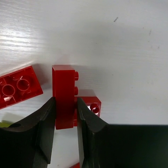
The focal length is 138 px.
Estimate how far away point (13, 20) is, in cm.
14.1
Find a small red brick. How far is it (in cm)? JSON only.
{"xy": [92, 105], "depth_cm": 15.9}
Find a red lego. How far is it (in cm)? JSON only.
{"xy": [64, 91], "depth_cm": 13.5}
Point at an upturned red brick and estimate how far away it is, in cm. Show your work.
Position in the image: (7, 89)
Edge pixels: (1, 76), (12, 105)
Apparent size = sqrt((12 - 1)^2 + (105 - 76)^2) = 31 px
Actual size ≈ 3.2 cm
Distance = focal length * actual size / apparent size = 138 * 3.2 / 31 = 14.2 cm
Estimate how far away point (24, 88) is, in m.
0.14
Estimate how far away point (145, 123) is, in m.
0.20
